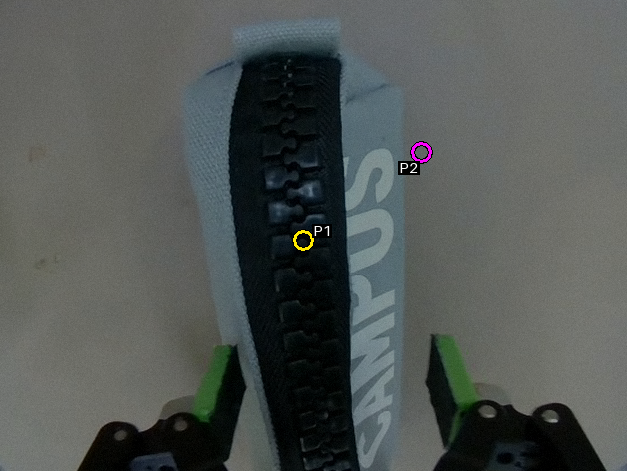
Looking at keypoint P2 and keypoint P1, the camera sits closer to keypoint P1.
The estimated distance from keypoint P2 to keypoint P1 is 98 millimeters.
